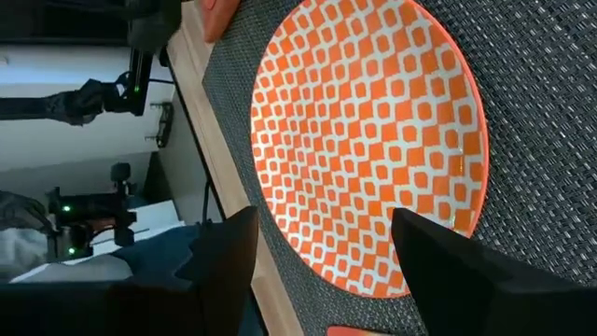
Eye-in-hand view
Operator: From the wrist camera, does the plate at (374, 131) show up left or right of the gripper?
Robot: right
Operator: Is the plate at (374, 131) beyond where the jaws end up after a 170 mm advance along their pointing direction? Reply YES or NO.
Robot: NO
